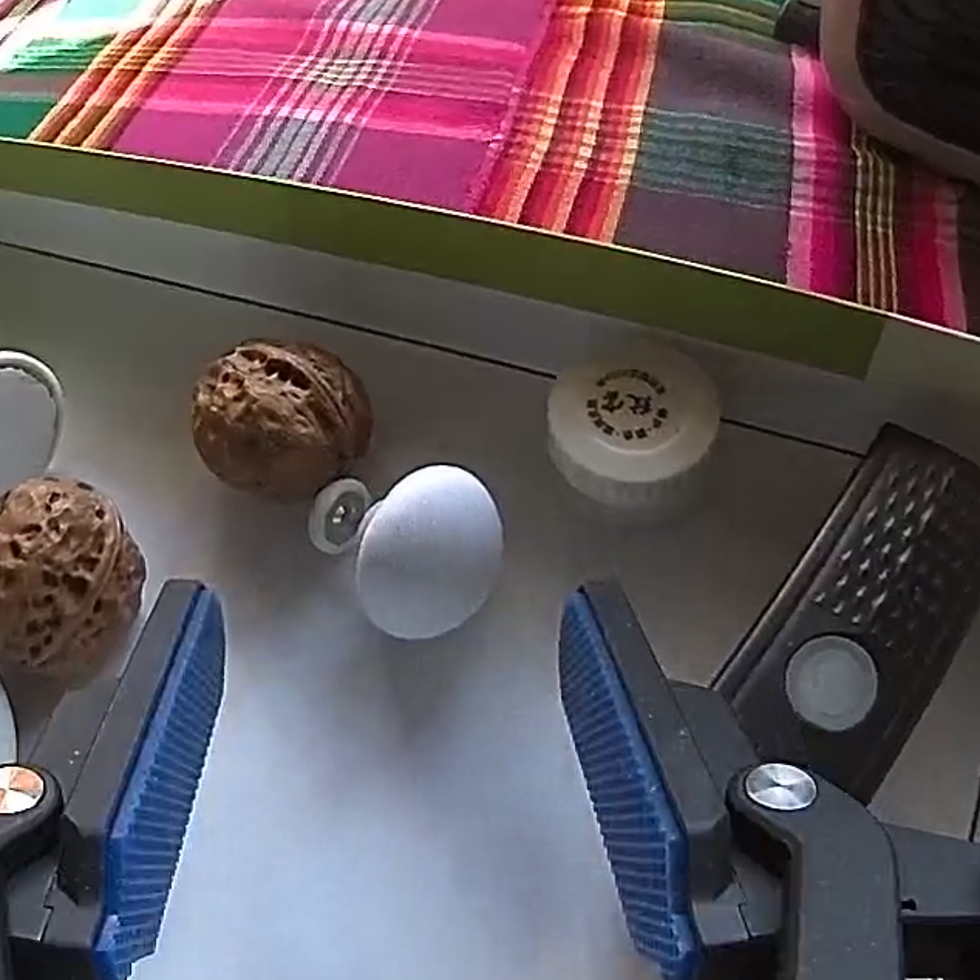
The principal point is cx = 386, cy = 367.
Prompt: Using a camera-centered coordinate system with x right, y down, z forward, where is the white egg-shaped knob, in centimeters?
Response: (0.7, 2.5, 13.0)

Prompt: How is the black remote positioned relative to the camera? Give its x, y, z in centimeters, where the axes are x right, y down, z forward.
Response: (6.6, 3.0, 11.4)

